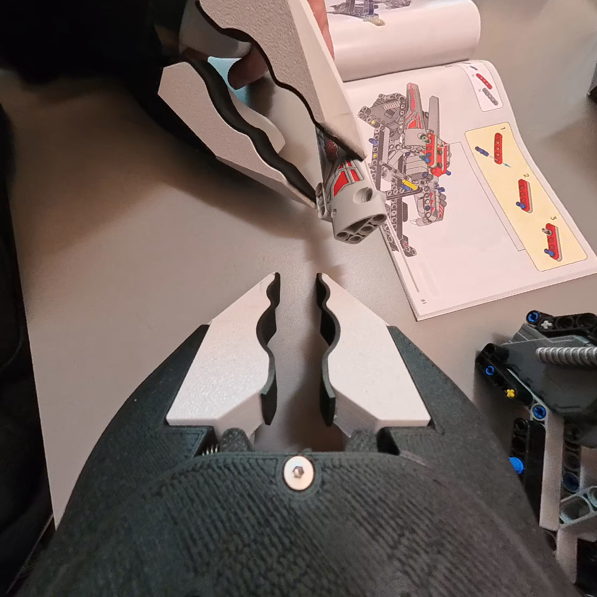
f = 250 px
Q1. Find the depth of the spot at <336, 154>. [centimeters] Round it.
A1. 13 cm.

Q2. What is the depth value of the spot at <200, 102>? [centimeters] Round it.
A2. 13 cm.

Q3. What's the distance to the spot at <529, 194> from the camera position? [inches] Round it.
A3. 7 in.

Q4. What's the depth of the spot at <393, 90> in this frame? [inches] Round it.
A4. 7 in.

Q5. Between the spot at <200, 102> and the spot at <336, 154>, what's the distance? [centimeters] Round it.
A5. 7 cm.

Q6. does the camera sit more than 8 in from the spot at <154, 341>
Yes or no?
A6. No.

